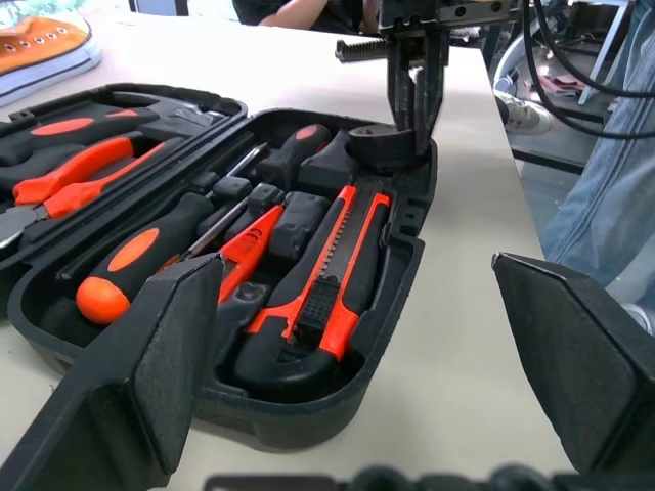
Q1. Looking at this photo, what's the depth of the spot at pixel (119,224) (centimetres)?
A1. Roughly 19.1 centimetres

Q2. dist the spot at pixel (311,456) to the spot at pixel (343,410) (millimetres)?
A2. Roughly 21 millimetres

